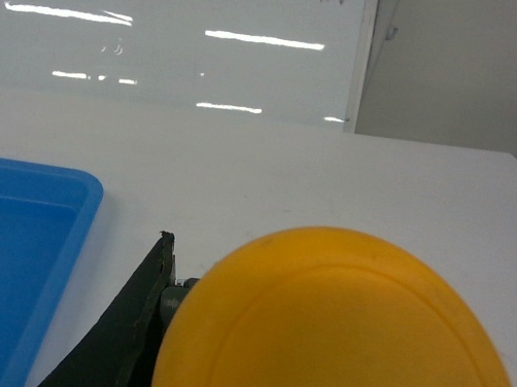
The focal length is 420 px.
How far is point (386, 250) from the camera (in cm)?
7.0
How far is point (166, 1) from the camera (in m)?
0.590
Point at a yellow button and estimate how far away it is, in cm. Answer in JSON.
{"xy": [334, 319], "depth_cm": 6.3}
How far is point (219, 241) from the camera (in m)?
0.394
